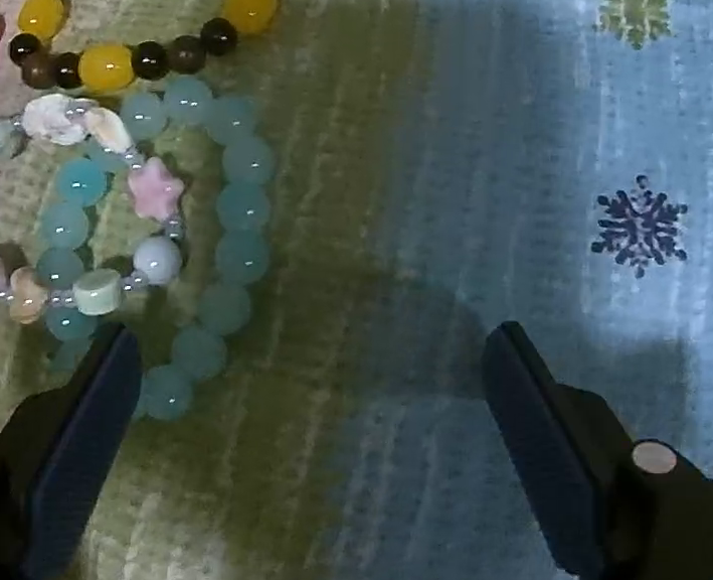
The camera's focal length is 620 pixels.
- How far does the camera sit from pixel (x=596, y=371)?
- 123 mm
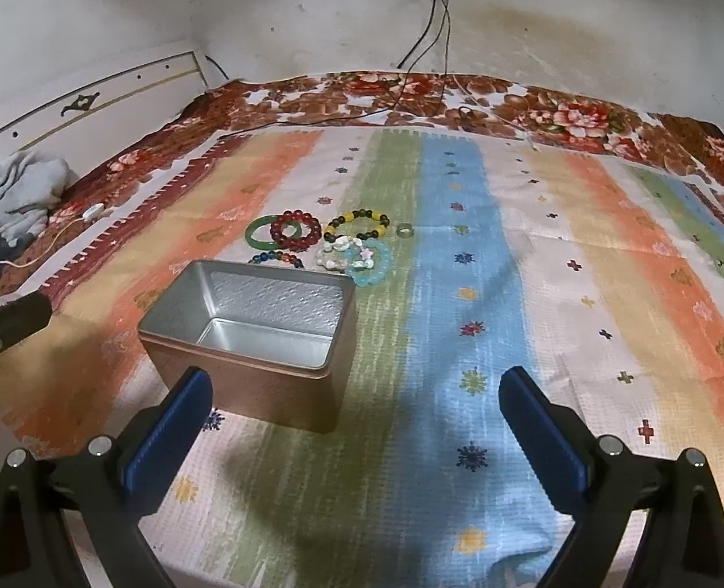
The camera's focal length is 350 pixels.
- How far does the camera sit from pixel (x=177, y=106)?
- 998 mm
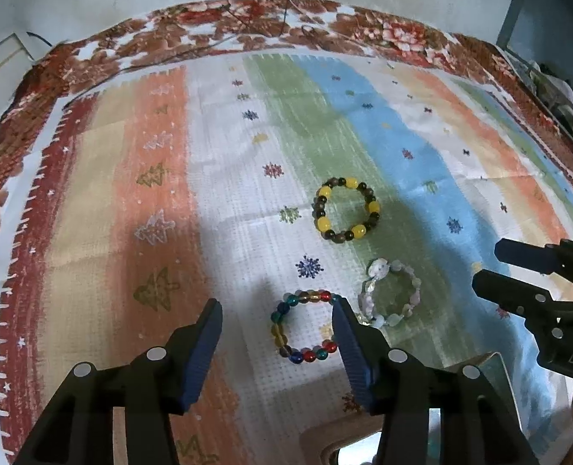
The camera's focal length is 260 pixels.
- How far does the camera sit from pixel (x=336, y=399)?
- 166 mm
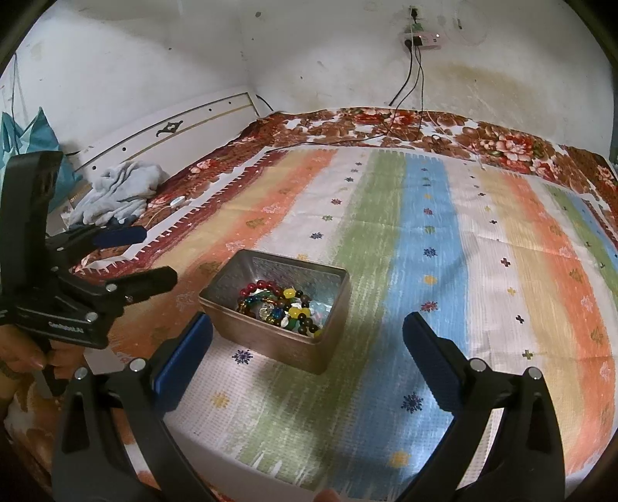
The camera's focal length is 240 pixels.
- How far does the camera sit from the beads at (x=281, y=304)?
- 292 mm
